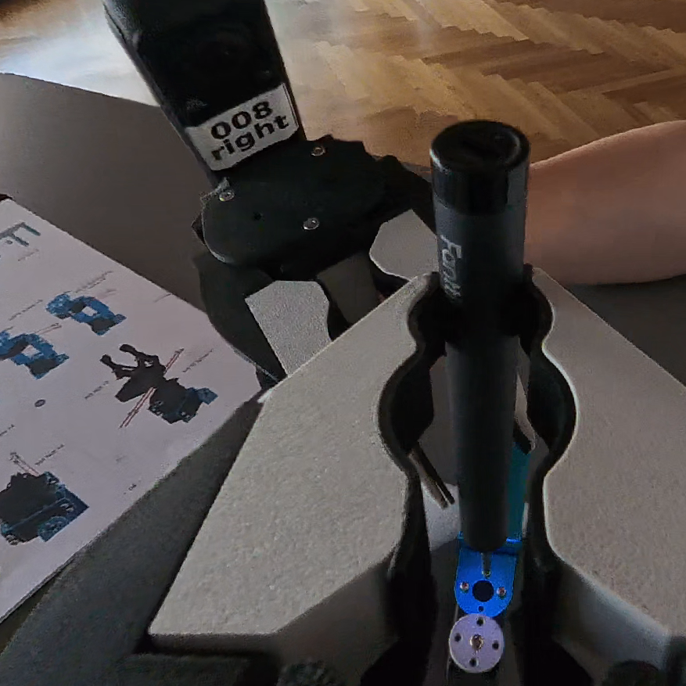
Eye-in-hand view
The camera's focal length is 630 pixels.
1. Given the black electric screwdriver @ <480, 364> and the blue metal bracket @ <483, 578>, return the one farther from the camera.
the blue metal bracket
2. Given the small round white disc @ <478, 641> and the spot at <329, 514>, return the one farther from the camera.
the small round white disc @ <478, 641>
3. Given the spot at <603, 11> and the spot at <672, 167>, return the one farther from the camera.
the spot at <603, 11>
